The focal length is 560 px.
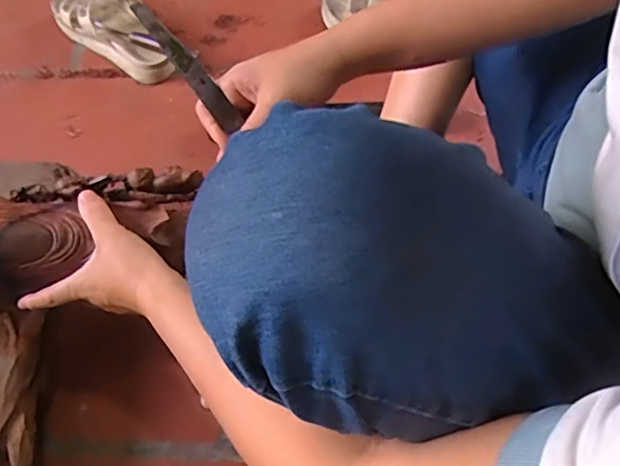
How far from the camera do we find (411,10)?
436 mm

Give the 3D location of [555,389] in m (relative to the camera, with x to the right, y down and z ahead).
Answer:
(0.091, 0.059, 0.219)

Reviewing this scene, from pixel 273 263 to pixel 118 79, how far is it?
2.323 ft

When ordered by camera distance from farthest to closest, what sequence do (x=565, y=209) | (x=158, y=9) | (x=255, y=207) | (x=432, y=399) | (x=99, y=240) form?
(x=158, y=9)
(x=99, y=240)
(x=565, y=209)
(x=432, y=399)
(x=255, y=207)

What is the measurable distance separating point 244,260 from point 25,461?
422 millimetres

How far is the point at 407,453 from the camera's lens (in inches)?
9.47

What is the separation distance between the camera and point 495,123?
1.868 feet

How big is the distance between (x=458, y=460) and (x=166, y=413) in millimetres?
413

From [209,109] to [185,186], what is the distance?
73mm

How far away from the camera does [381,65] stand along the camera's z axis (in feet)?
1.481

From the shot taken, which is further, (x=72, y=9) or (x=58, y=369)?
(x=72, y=9)

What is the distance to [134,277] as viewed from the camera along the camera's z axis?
1.326 feet

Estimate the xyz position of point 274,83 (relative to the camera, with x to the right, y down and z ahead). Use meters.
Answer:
(-0.029, -0.113, 0.432)

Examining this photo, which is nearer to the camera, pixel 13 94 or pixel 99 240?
pixel 99 240

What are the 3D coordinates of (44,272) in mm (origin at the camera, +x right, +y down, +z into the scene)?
(-225, 33, 446)

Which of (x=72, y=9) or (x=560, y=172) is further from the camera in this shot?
(x=72, y=9)

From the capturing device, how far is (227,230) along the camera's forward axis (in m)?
0.178

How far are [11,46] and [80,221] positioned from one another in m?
0.538

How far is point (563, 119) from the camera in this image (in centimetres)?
46.9

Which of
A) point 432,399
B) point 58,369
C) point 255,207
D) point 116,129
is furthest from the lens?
point 116,129

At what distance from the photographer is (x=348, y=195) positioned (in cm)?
17.0

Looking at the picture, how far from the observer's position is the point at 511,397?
0.221 metres

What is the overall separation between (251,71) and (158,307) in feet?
0.650
